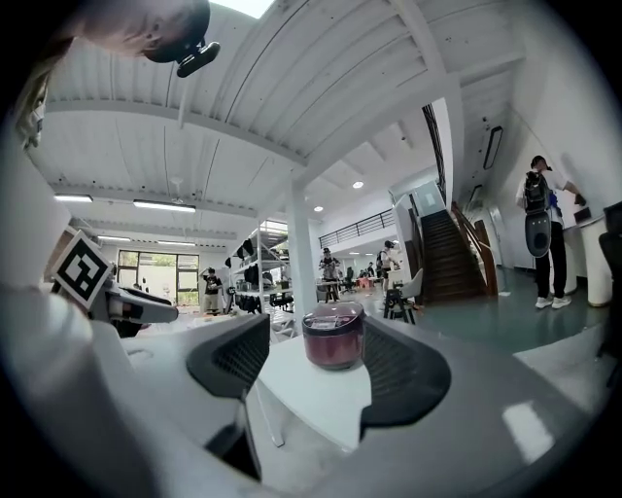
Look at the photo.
how far away is the spot at pixel (234, 310) from the camera in this shot
Use a full sentence.
Answer: The spot at pixel (234, 310) lies at roughly 2.28 meters from the camera.
Give me the depth of the spot at pixel (295, 299). Use a full sentence.
Answer: Looking through the camera, the spot at pixel (295, 299) is about 1.88 meters away.
camera distance: the spot at pixel (194, 232) less than the spot at pixel (406, 238)? Reply YES or NO.
Answer: NO
